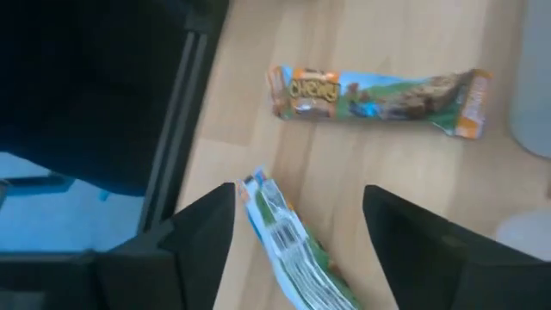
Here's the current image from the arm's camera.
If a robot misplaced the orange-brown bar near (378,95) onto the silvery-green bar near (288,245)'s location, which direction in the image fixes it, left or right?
right
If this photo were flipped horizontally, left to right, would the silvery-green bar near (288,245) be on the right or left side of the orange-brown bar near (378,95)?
right
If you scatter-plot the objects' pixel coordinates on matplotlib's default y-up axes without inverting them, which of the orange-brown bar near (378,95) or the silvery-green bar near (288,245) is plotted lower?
the orange-brown bar
